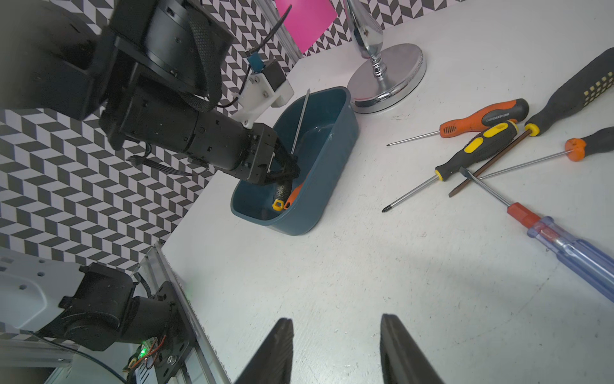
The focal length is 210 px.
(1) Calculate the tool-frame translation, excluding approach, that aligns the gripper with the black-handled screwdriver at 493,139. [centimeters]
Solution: The gripper should go 16.9 centimeters to the right and 4.3 centimeters up.
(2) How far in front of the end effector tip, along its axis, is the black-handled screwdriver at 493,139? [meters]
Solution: Approximately 0.155 meters.
